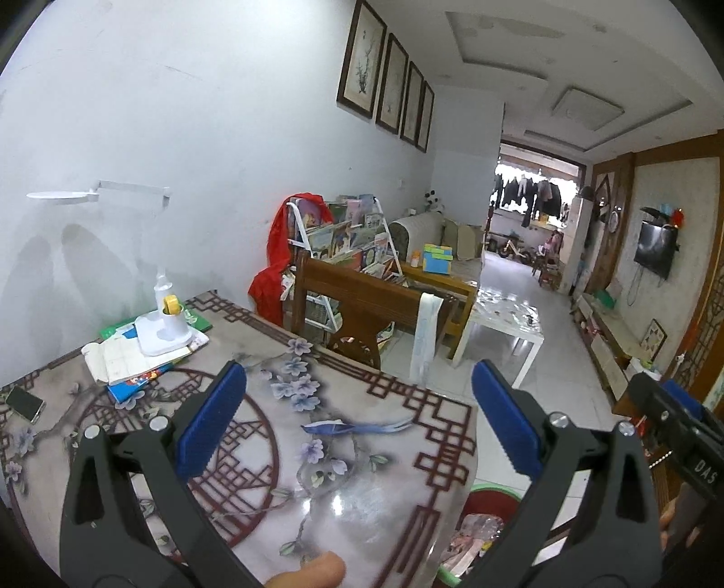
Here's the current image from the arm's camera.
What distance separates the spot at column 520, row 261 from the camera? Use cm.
509.1
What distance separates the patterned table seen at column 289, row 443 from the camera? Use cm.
41.3
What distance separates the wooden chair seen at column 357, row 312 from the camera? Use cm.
68.6
